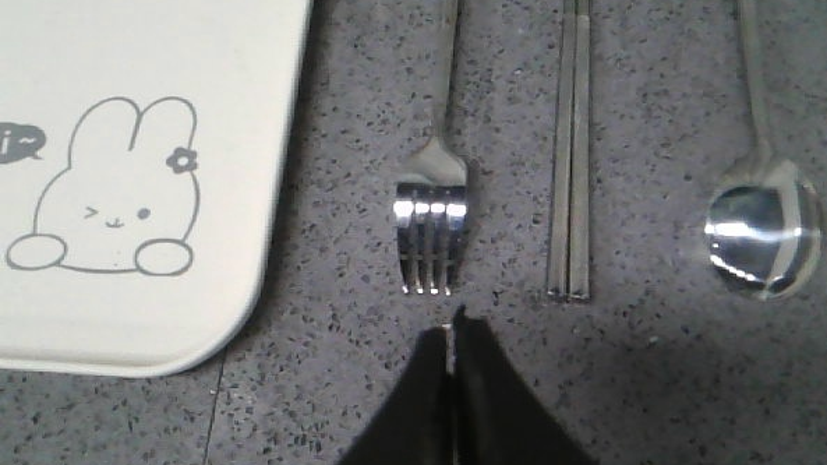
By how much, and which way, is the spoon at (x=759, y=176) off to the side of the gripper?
Roughly 106 millimetres to the right for the spoon at (x=759, y=176).
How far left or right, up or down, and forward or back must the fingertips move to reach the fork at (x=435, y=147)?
You'd move 6 millimetres to the left, 1 millimetre up and 129 millimetres forward.
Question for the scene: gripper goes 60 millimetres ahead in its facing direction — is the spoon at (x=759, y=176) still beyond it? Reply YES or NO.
YES
